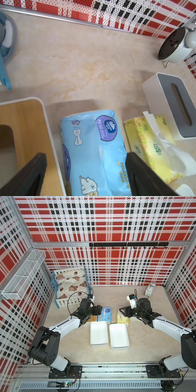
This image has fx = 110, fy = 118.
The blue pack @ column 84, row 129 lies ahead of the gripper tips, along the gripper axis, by 7.6 cm.
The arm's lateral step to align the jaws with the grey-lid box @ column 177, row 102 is 26.3 cm to the right.
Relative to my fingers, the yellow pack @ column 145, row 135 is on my right.
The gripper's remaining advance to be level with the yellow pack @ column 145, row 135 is 10.7 cm.
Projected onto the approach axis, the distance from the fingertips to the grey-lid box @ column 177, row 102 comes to 21.0 cm.
